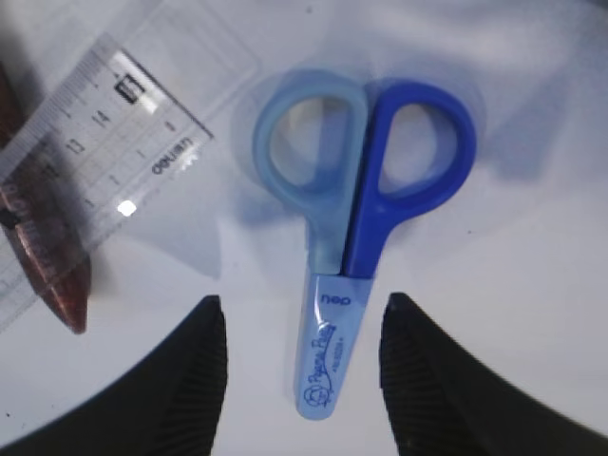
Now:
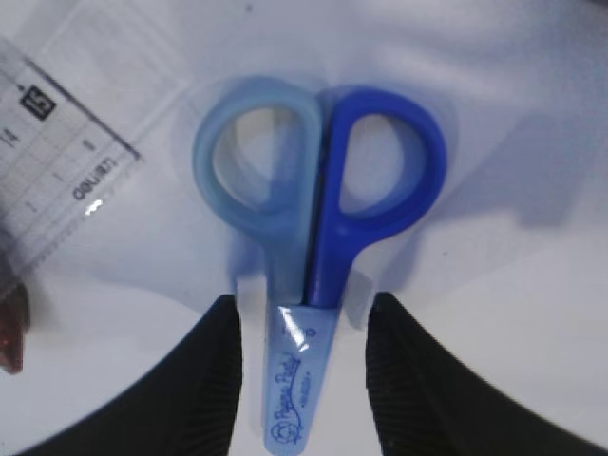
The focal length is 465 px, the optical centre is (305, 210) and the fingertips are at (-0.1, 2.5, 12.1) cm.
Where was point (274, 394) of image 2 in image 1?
[309, 359]
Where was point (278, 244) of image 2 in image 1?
[321, 220]
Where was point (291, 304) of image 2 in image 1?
[330, 274]
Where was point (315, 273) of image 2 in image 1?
[353, 247]
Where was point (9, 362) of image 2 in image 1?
[76, 323]
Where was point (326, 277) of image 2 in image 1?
[362, 251]
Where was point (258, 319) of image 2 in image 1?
[297, 290]
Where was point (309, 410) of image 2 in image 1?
[339, 375]
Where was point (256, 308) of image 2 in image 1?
[296, 280]
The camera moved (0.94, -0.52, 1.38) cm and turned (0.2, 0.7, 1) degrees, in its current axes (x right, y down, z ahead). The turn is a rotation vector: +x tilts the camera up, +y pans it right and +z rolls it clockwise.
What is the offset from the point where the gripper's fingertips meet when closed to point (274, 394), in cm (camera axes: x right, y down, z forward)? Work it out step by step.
Match in image 1: (309, 359)
Lens distortion: small
Without the rotation = (309, 359) rotated by (-0.2, -0.7, -1) degrees = (306, 361)
Shift in y = 361 − 394 = -33 px
Pixels from centre = 361 − 210 = 151 px
Depth = (focal length × move down − pixels from centre × move ahead) ÷ shift = (465 × (-0.52) − 151 × 1.38) ÷ (-33) = (-241.8 − 208.38) ÷ (-33) = -450.18 ÷ (-33) = 13.6 cm
Right of the camera = (x − centre x) × depth ÷ focal length = (274 − 305) × 13.6 ÷ 465 = -0.9 cm
Down from the camera = (y − centre y) × depth ÷ focal length = (394 − 210) × 13.6 ÷ 465 = 5.4 cm
From the fingertips = (right, down, depth) − fingertips = (-0.9, 5.4, 13.6) − (-0.1, 2.5, 12.1) = (-0.8, 2.9, 1.5) cm
Between the fingers? no
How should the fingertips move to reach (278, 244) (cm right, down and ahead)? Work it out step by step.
Match in image 1: (321, 220)
Lens distortion: small
Without the rotation = (321, 220) rotated by (-0.2, -0.7, -1) degrees = (316, 221)
Shift in x = 316 − 278 = 38 px
Pixels from centre = 316 − 305 = 11 px
Depth = (focal length × move right − pixels from centre × move ahead) ÷ shift = (465 × 0.94 − 11 × 1.38) ÷ 38 = (437.1 − 15.18) ÷ 38 = 421.92 ÷ 38 = 11.1 cm
Right of the camera = (x − centre x) × depth ÷ focal length = (278 − 305) × 11.1 ÷ 465 = -0.6 cm
Down from the camera = (y − centre y) × depth ÷ focal length = (244 − 210) × 11.1 ÷ 465 = 0.8 cm
From the fingertips = (right, down, depth) − fingertips = (-0.6, 0.8, 11.1) − (-0.1, 2.5, 12.1) = (-0.5, -1.7, -1.0) cm
Between the fingers? no
